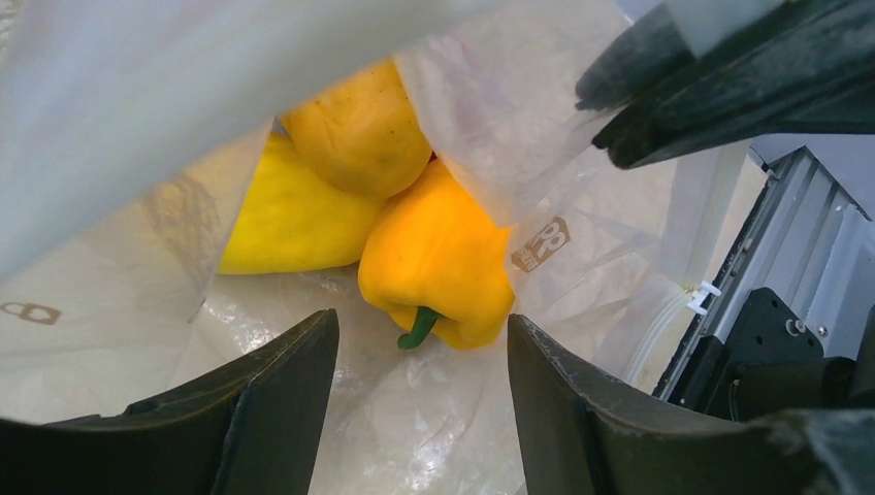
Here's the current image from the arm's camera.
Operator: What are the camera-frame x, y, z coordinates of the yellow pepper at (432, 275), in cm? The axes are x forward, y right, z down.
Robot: 17.2, -0.4, 1.0
